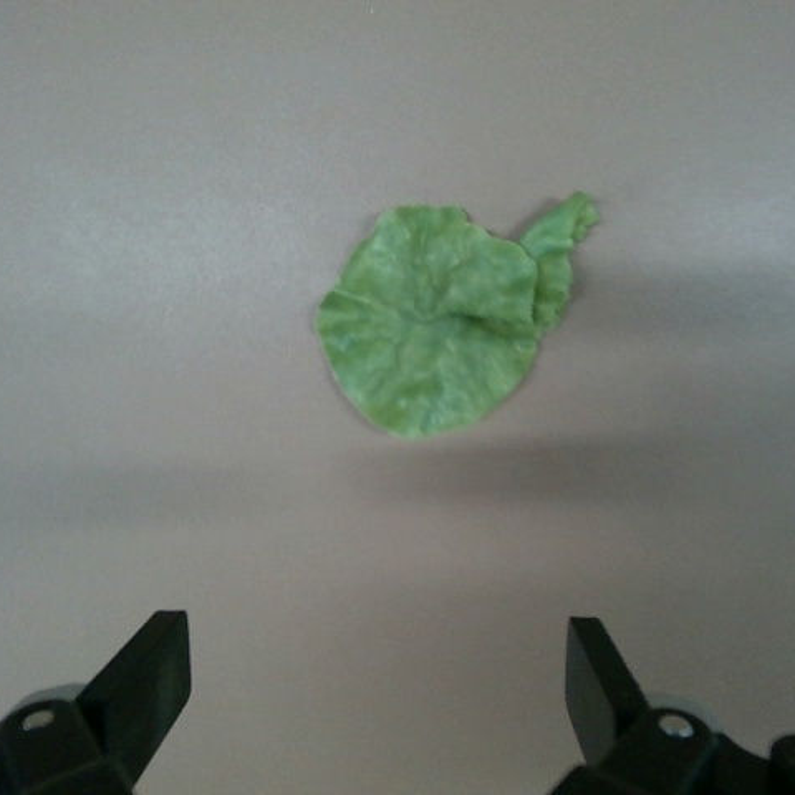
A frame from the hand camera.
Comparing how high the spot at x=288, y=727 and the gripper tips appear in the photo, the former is lower.
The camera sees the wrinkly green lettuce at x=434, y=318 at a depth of 31.9 cm.
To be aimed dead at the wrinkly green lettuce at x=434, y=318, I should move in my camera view up.
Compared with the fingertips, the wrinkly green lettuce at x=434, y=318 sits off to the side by 1.8 cm to the right.
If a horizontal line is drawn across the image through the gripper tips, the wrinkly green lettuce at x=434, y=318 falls above it.
